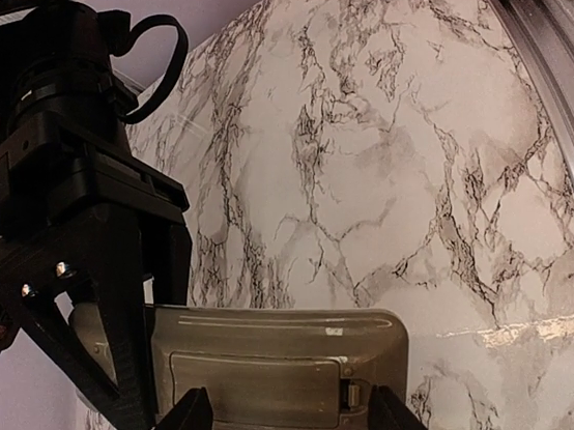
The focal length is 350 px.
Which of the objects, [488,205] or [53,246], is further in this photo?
[488,205]

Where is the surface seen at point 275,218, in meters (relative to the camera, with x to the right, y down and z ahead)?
(-0.011, 0.003, 0.324)

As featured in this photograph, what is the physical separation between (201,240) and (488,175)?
0.298 metres

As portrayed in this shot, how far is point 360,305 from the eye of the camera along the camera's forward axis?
0.242 metres

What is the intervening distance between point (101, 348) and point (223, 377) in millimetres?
49

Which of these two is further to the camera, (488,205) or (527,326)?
(488,205)

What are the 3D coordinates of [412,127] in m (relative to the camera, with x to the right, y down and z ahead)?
(0.101, -0.070, 0.262)

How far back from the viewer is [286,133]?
0.357 m

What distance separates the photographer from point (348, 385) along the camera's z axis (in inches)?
3.72

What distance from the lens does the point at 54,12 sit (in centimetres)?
12.9

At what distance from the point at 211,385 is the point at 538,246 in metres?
0.197

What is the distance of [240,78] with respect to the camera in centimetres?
45.8

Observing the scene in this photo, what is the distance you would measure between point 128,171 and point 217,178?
288mm

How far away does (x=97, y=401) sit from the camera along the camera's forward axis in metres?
0.101

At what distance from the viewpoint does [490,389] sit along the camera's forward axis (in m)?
0.166

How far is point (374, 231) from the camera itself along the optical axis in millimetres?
255

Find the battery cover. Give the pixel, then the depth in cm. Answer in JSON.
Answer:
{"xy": [258, 388], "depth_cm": 9.9}

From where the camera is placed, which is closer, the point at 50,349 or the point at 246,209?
the point at 50,349

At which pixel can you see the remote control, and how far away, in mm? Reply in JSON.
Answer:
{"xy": [279, 366], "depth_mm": 98}
